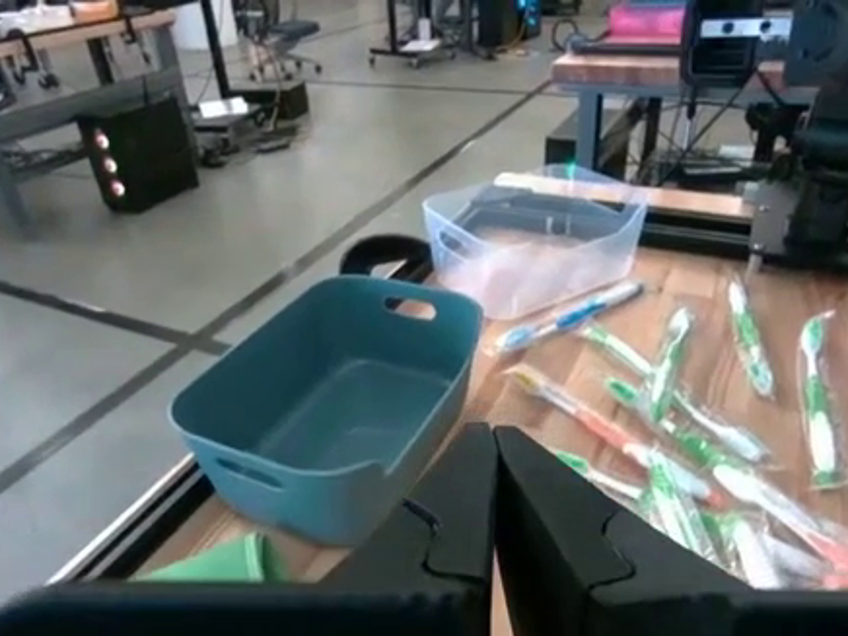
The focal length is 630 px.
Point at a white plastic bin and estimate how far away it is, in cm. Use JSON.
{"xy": [530, 255], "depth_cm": 57.9}
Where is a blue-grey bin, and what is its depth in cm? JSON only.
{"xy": [312, 419], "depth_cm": 48.4}
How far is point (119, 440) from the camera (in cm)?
179.7
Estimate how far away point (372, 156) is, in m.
3.80
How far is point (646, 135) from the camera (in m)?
2.58
